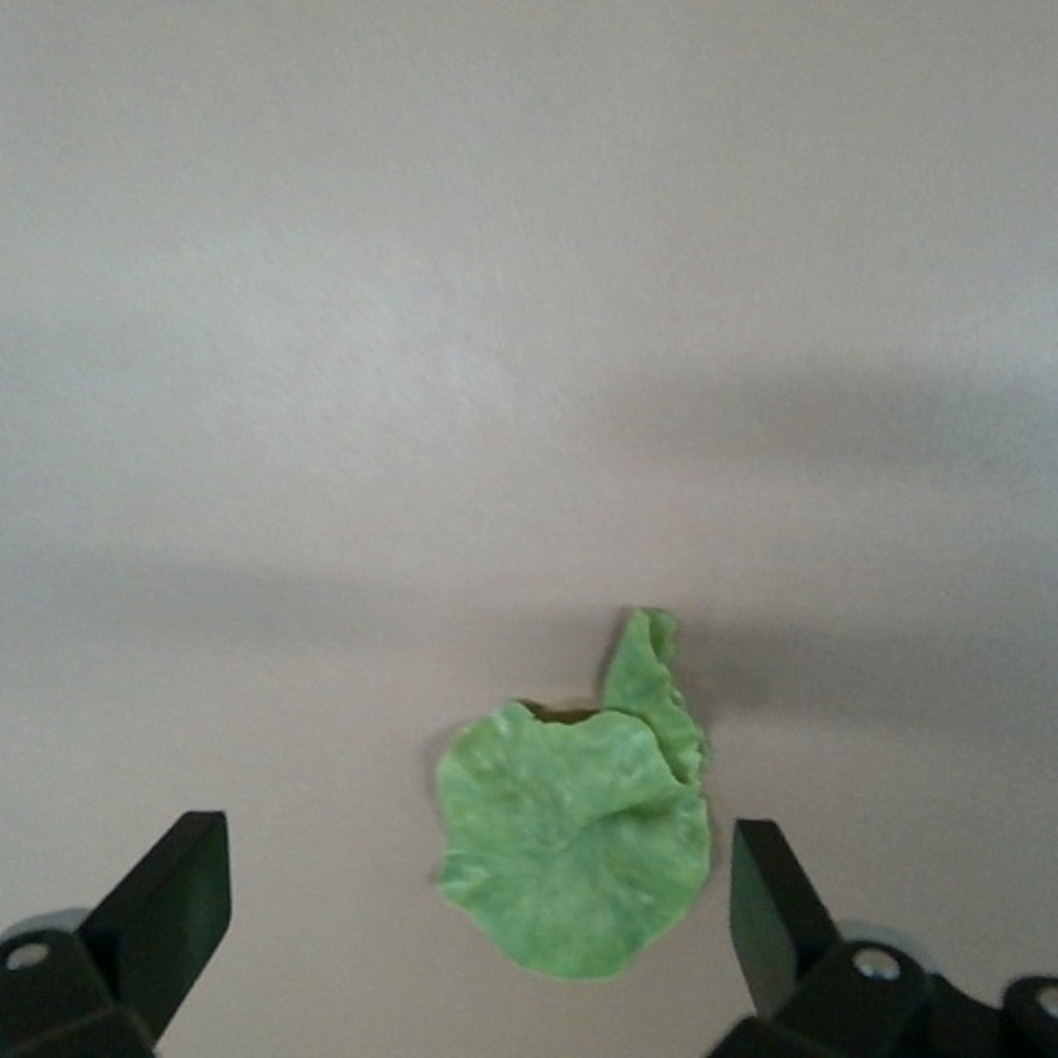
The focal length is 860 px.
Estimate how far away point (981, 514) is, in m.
0.289
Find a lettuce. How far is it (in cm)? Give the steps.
Location: (578, 847)
Opposite edges: (519, 701), (675, 923)
Apparent size = sqrt((675 - 519)**2 + (923 - 701)**2) = 271 px
Real size ~ 10.5 cm
Depth = focal length * real size / apparent size = 860 * 10.5 / 271 = 33.3 cm
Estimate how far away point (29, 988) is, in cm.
10.3
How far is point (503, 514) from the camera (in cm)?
30.6
